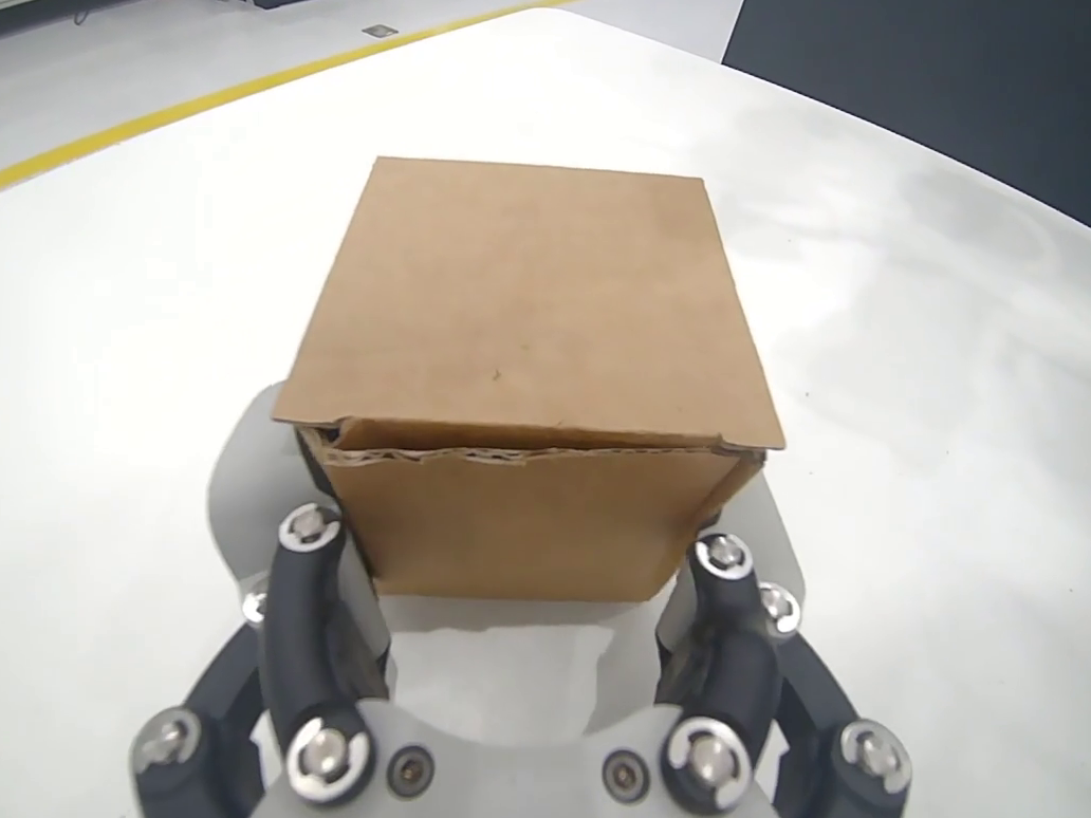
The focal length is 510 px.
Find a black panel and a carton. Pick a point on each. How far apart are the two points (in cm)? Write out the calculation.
Black panel: pixel (966, 15), depth: about 64.0 cm
Carton: pixel (525, 321), depth: about 9.6 cm
Gap across the image: about 84.4 cm
Depth gap = 64.0 - 9.6 = 54.4 cm
Straight-line distance = sqrt(gap across the image^2 + depth gap^2) = sqrt(84.4^2 + 54.4^2) = 100.4 cm
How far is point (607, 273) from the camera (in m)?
0.105
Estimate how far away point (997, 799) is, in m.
0.122
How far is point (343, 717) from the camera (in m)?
0.062
